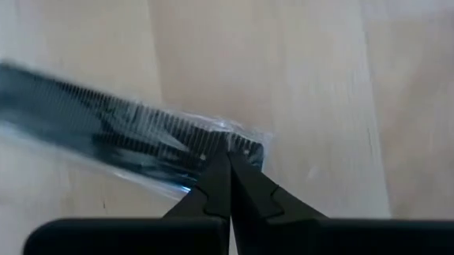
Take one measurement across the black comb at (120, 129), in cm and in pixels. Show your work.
True span ≈ 2.7 cm
Edges: (110, 164), (129, 101)
Span in the image = √((129 − 110)² + (164 − 101)²) = 66 px
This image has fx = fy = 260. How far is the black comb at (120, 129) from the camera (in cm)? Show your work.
Depth = focal length × true span / span in the image = 260 × 2.7 / 66 = 10.6 cm
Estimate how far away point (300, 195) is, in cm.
10.7
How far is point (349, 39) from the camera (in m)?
0.105
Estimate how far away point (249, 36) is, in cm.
10.6
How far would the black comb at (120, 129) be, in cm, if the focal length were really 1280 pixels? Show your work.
Depth = focal length × true span / span in the image = 1280 × 2.7 / 66 = 52.4 cm
